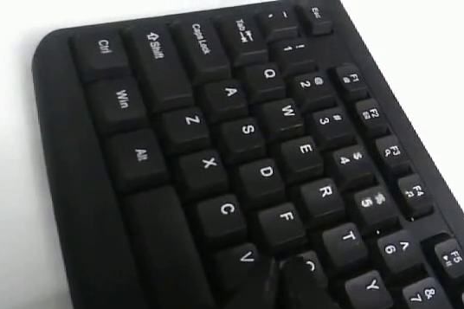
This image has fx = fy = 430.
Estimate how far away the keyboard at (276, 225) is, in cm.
16.1
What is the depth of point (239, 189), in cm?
15.5
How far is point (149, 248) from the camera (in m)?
0.14
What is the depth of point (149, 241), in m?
0.14
